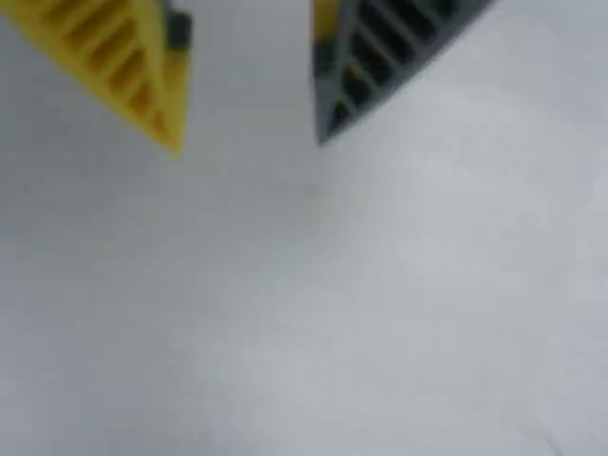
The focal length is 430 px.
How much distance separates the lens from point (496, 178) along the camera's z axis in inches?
6.96

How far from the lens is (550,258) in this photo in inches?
6.74

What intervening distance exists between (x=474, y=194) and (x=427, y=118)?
3.7 cm

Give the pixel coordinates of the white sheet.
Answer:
(332, 314)

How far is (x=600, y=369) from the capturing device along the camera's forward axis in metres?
0.164

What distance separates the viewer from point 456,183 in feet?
0.578

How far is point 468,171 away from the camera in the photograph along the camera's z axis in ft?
0.581

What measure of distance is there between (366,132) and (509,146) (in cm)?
5.9

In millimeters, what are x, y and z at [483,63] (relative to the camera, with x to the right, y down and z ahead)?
(81, -68, 186)

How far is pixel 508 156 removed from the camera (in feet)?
0.586

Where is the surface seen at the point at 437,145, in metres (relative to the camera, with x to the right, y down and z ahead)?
(0.059, -0.032, 0.179)

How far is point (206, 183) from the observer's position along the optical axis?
0.571ft

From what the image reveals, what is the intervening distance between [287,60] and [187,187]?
2.72 inches

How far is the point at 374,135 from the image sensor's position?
0.588 ft
